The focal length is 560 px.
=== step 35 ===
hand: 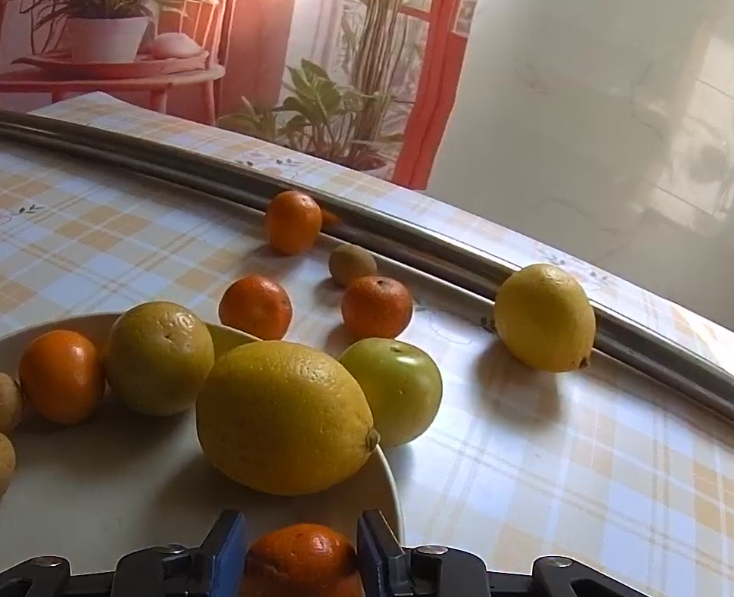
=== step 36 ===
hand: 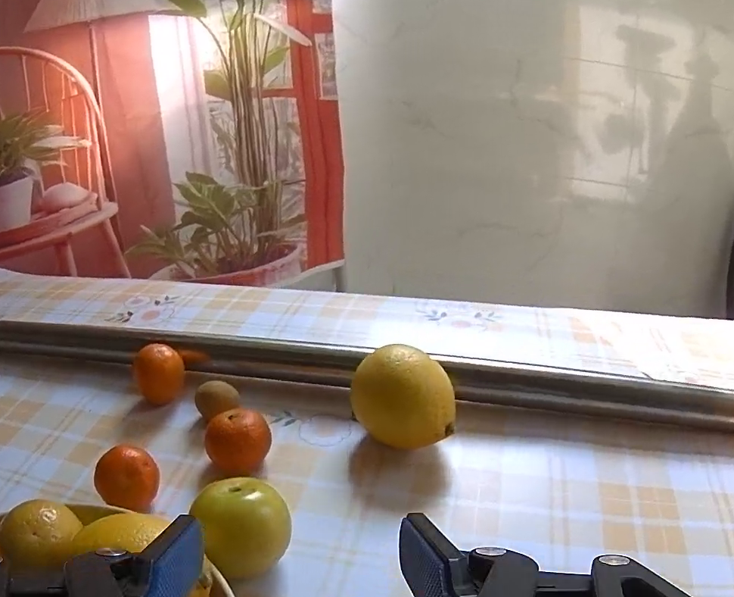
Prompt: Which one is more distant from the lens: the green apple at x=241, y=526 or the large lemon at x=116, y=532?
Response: That would be the green apple.

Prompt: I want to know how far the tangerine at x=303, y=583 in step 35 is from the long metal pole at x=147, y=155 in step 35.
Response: roughly 38 centimetres

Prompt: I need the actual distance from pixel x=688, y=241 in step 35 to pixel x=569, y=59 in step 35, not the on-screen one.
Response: Around 54 centimetres, point to point.

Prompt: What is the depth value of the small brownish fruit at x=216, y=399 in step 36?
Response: Close to 34 centimetres.

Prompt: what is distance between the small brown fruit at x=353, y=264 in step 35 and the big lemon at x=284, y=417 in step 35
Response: It's about 17 centimetres.

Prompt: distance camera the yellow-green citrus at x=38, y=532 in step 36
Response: The camera is 20 centimetres from the yellow-green citrus at x=38, y=532 in step 36.

